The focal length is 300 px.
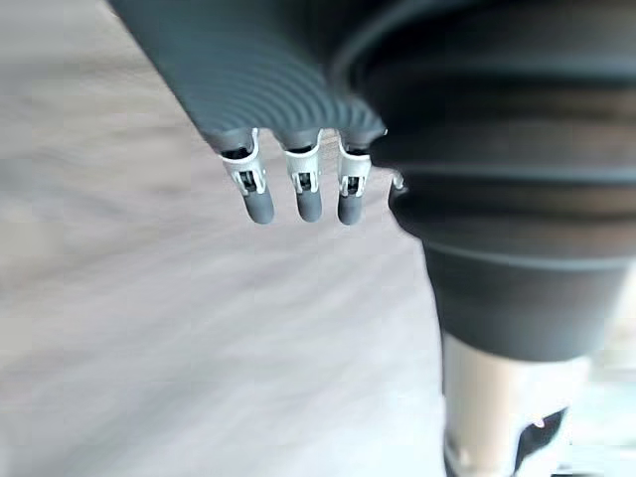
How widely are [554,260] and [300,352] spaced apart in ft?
1.698

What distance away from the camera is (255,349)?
48.6 cm

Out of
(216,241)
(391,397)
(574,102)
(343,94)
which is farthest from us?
(391,397)

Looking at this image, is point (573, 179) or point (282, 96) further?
point (282, 96)

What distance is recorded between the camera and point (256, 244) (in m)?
0.515

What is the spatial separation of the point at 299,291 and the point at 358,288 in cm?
14.2

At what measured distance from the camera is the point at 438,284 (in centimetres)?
7.9

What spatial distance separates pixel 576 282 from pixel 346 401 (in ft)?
1.942

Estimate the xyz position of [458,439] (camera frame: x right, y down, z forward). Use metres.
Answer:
(0.048, 0.070, 0.109)

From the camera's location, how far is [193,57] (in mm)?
67

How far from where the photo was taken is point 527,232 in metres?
0.056

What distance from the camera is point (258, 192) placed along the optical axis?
165 mm

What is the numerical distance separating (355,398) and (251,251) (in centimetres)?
35.3

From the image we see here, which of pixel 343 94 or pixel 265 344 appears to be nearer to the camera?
pixel 343 94

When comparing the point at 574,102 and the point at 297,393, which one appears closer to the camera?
the point at 574,102

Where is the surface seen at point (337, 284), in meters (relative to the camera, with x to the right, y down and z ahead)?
(0.022, 0.074, 0.598)

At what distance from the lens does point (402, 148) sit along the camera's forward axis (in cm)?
6.1

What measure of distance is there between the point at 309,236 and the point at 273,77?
50.4 centimetres

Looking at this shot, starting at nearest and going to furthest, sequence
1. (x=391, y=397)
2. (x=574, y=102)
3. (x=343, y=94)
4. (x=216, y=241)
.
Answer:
1. (x=574, y=102)
2. (x=343, y=94)
3. (x=216, y=241)
4. (x=391, y=397)

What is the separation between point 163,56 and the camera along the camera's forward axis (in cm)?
6.8

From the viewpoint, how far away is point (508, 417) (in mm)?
89

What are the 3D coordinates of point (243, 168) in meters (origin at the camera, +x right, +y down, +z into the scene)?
(-0.039, -0.038, 0.143)

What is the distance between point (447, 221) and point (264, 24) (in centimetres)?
5.3
